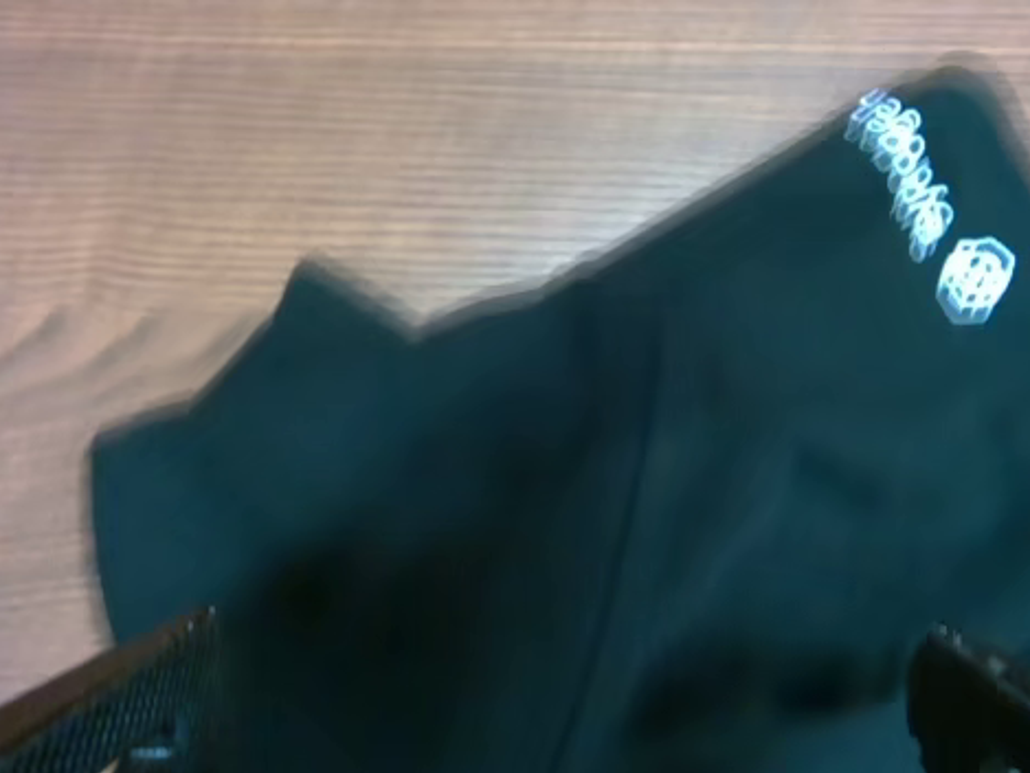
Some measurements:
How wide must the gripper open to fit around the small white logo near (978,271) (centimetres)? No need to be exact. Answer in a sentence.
The small white logo near (978,271) is approximately 2 centimetres in width.
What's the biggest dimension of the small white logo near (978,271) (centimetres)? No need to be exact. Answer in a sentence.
The estimated length of the small white logo near (978,271) is 3 centimetres.
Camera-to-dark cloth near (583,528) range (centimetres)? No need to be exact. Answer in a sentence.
Judging by eye, the dark cloth near (583,528) is 21 centimetres from the camera.
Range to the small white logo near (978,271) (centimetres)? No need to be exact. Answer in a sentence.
The depth of the small white logo near (978,271) is 22 centimetres.
